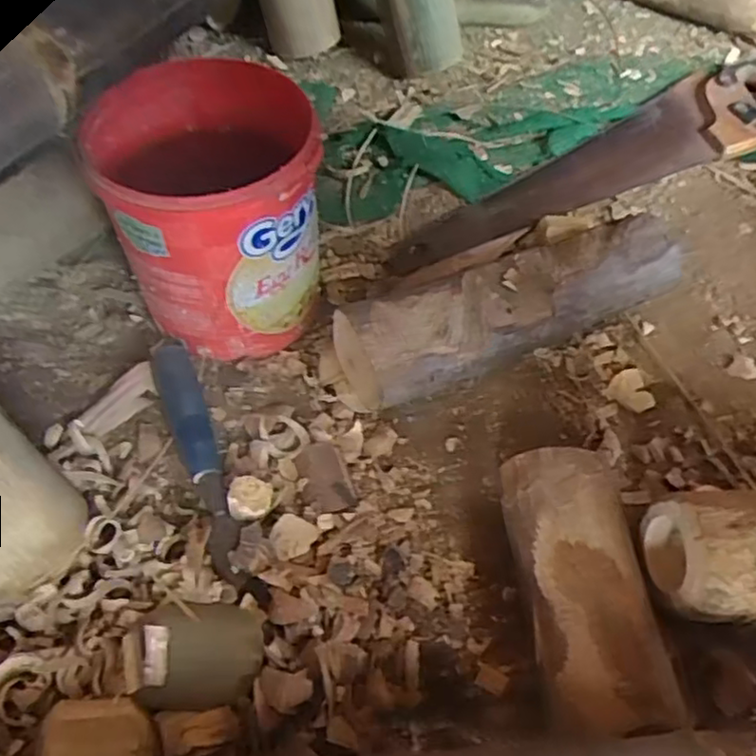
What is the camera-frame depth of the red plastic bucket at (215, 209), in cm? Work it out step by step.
Edge pixels: (211, 57), (213, 359)
True size across the view ≈ 21.0 cm
Apparent size = √((213 − 211)² + (359 − 57)²) = 302 px
Focal length ≈ 690 px
Depth = focal length × true size ÷ apparent size = 690 × 21.0 ÷ 302 = 48.0 cm
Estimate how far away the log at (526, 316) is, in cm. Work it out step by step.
Edge pixels: (339, 365), (681, 251)
True size across the view ≈ 26.6 cm
Apparent size = √((681 − 339)² + (365 − 251)²) = 360 px
Depth = focal length × true size ÷ apparent size = 690 × 26.6 ÷ 360 = 51.0 cm
